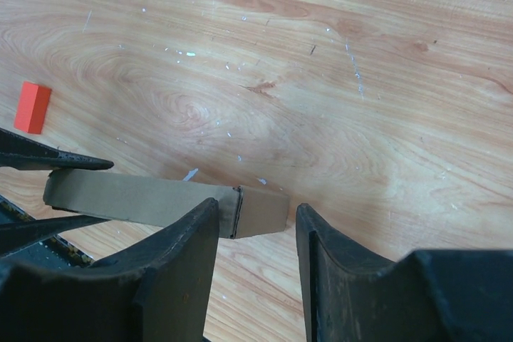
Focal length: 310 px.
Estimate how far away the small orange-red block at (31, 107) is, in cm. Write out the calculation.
True span: about 2.7 cm
Endpoints: (19, 105), (46, 111)
Apparent span = sqrt((46 - 19)^2 + (111 - 105)^2) = 28 px
Depth = focal length * true span / apparent span = 310 * 2.7 / 28 = 29.9 cm
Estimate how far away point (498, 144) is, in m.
0.182
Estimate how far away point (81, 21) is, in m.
0.304
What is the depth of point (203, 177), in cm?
25.1
